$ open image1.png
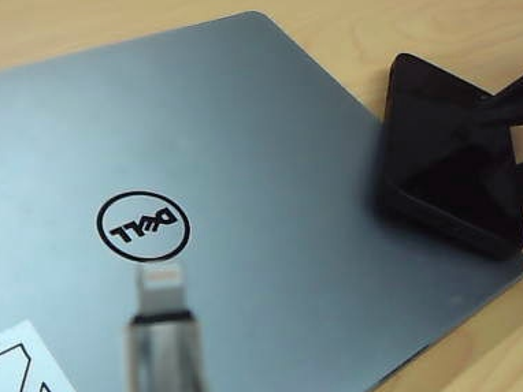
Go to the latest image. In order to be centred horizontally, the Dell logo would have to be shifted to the right.
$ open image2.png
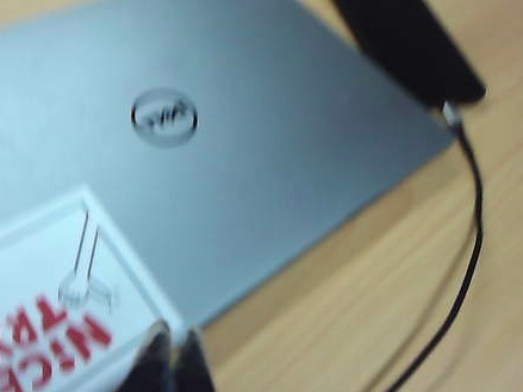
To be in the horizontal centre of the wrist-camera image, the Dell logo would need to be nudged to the right.
